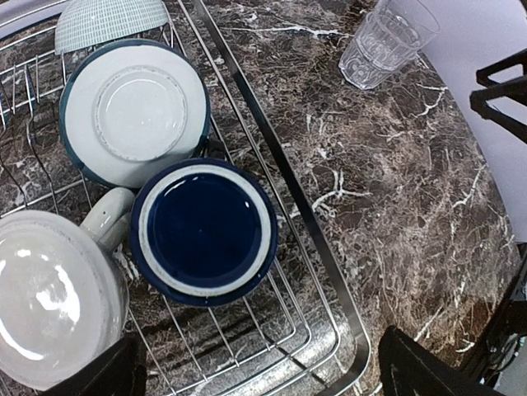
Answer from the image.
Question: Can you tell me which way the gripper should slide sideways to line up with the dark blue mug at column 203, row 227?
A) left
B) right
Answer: A) left

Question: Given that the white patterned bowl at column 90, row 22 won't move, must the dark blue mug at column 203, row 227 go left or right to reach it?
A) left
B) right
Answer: A) left

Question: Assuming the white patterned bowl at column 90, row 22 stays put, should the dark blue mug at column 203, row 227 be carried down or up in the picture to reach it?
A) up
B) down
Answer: A) up

